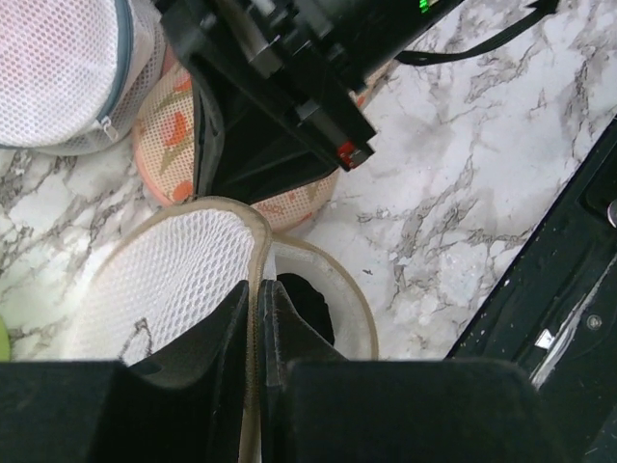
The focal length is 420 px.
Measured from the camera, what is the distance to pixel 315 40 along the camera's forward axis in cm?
14.0

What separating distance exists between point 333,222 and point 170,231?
18.9 cm

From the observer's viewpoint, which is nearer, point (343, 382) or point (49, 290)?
point (343, 382)

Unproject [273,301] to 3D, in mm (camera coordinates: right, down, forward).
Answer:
(-10, 19, 116)

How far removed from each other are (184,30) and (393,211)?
0.280 meters

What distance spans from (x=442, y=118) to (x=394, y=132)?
0.047 meters

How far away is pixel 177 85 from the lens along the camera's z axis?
0.345m

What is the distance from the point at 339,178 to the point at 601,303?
24.4 cm

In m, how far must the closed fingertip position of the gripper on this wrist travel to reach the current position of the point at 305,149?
0.069

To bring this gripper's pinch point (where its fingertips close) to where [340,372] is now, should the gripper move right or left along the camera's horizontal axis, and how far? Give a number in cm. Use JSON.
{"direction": "right", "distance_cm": 2.1}

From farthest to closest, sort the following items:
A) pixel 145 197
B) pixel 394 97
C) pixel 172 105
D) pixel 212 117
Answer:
pixel 394 97, pixel 145 197, pixel 172 105, pixel 212 117

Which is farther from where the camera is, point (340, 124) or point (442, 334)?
point (442, 334)

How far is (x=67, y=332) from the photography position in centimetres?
34.0

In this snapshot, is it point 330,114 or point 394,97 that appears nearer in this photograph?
point 330,114

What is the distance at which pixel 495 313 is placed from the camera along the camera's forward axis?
36.4cm

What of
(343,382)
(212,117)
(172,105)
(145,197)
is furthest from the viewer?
(145,197)

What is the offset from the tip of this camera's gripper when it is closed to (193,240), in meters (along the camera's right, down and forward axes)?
(-0.035, -0.016, 0.044)

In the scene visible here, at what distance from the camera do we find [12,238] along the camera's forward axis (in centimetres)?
35.2

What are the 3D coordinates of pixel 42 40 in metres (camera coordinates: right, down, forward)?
(-0.185, -0.133, 0.277)

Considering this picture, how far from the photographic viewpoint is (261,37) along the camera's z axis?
11.4 centimetres

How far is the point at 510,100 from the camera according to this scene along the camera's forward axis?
1.321 ft

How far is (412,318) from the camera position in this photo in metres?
0.359

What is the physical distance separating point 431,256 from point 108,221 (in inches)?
11.29

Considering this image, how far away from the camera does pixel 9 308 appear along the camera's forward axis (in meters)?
0.341

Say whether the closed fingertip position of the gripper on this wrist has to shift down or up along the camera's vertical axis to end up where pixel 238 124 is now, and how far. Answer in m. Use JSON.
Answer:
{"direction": "up", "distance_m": 0.064}

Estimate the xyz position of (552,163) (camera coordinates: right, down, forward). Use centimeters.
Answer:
(21.9, -6.1, 39.2)

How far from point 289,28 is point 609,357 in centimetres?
38.3
